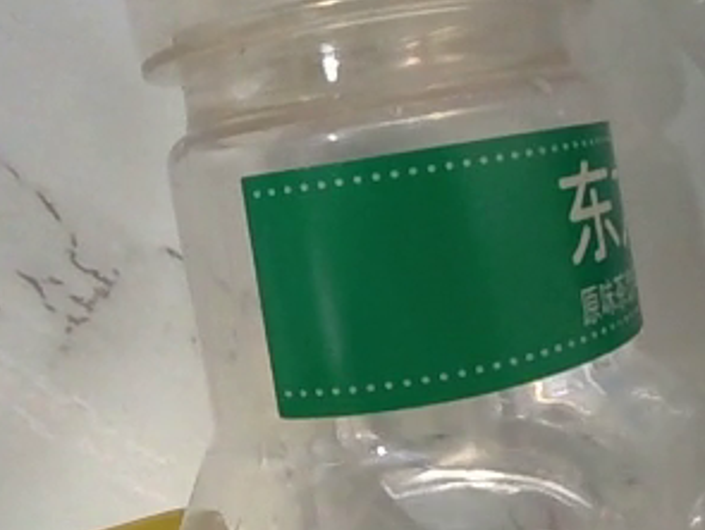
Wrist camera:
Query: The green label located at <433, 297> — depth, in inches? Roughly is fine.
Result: 3 inches
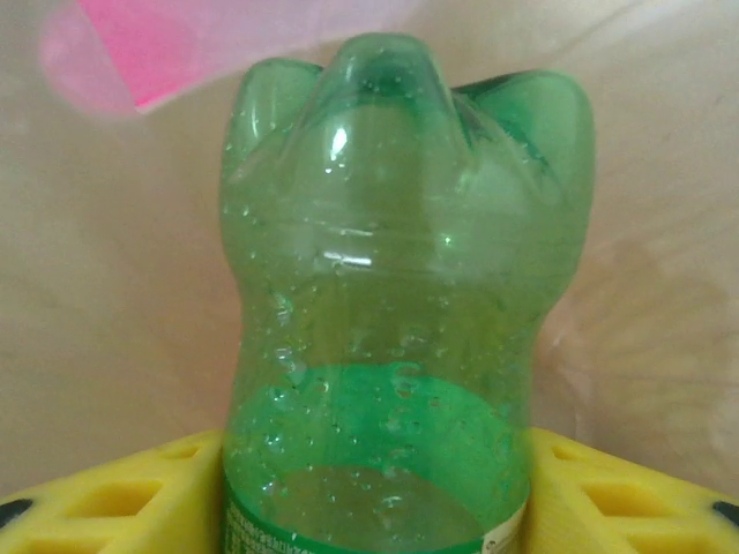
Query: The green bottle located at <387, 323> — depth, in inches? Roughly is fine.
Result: 3 inches
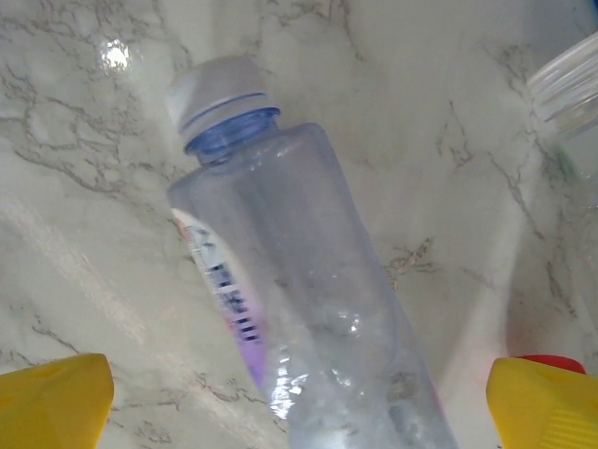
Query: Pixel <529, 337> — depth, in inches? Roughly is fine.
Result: 7 inches
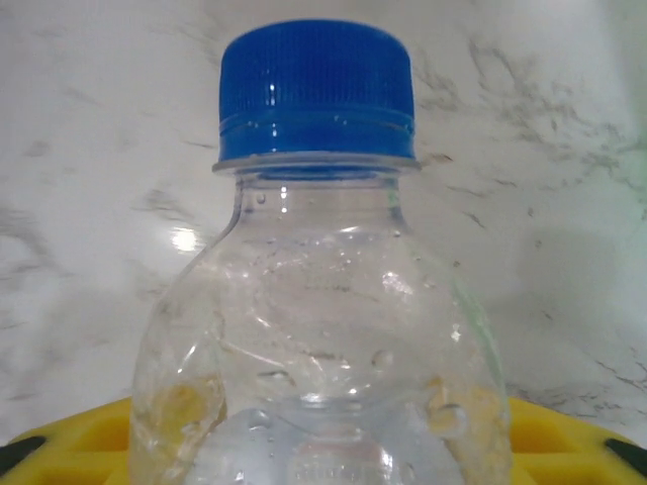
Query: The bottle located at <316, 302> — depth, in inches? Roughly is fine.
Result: 3 inches
